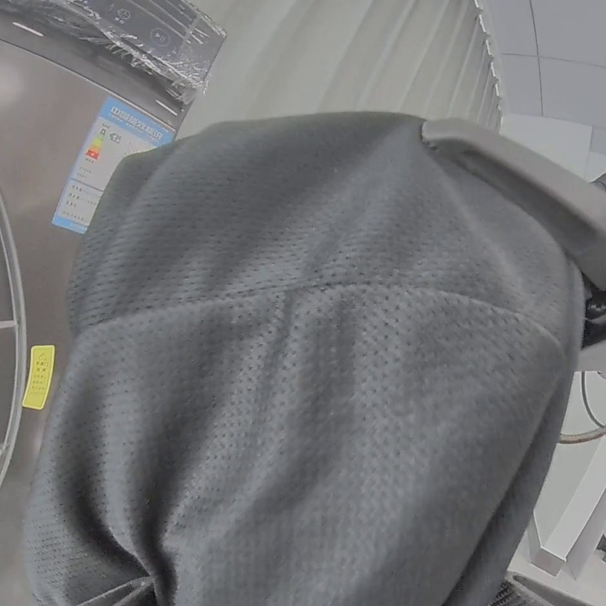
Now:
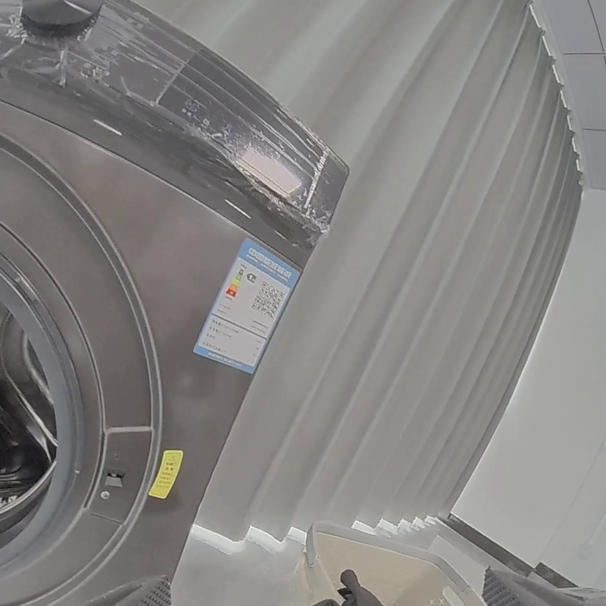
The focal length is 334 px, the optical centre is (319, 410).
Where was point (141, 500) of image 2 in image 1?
[16, 415]
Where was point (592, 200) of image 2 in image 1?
[511, 125]
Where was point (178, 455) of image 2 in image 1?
[48, 351]
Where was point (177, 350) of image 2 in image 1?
[34, 223]
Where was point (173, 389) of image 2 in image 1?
[33, 271]
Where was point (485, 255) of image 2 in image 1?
hidden
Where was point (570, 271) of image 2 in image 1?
hidden
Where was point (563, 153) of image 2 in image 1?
[481, 77]
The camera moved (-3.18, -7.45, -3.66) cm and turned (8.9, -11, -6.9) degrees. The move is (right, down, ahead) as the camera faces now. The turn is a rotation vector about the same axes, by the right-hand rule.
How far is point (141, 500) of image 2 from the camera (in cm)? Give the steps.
Same point in image 1: (16, 415)
Lens distortion: too large to triangulate
Depth by eye ≈ 29.9 cm
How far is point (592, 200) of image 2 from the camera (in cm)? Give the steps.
Same point in image 1: (511, 125)
Lens distortion: too large to triangulate
Depth by eye ≈ 189.7 cm
